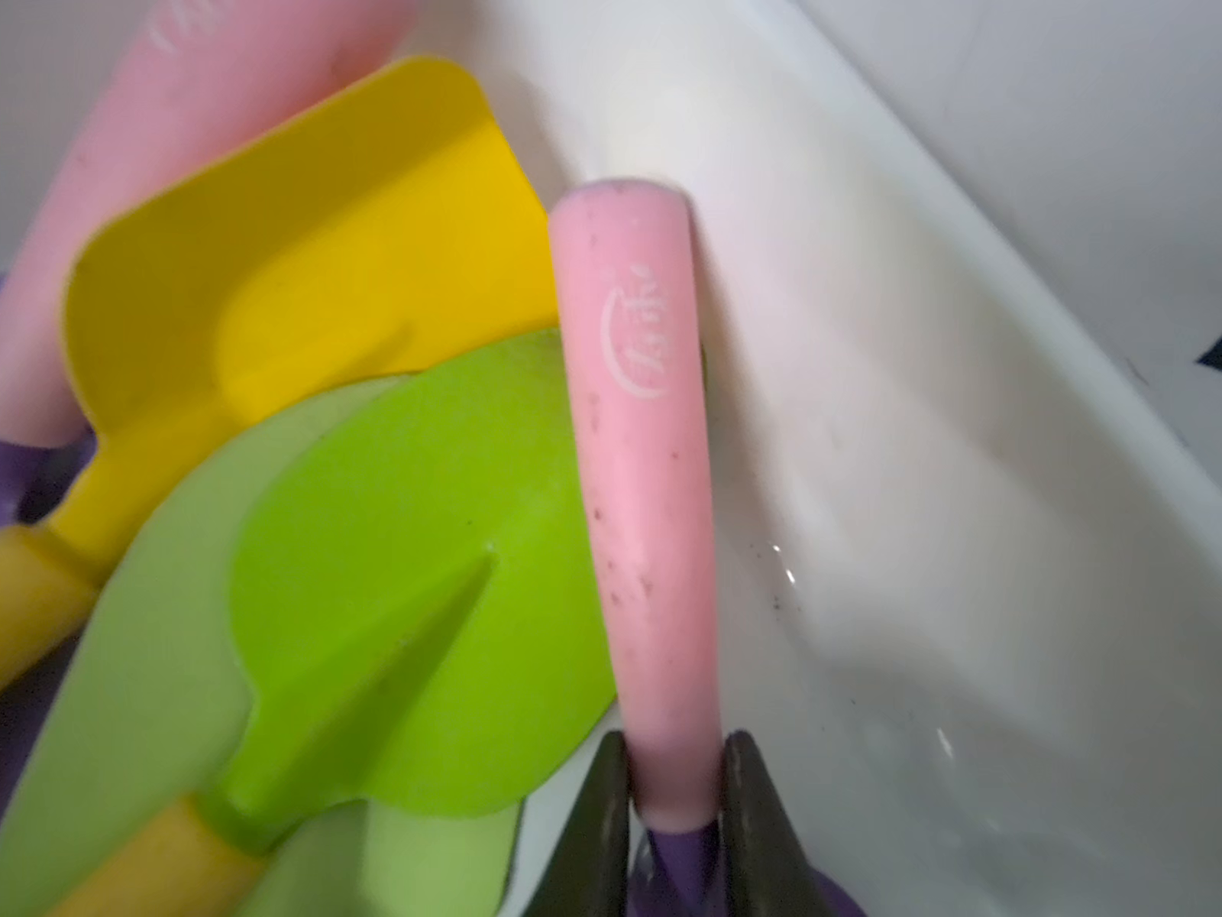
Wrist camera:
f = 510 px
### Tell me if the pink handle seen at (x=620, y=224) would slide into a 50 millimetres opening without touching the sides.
yes

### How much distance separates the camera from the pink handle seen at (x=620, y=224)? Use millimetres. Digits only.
70

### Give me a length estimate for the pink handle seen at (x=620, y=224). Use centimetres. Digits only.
9.3

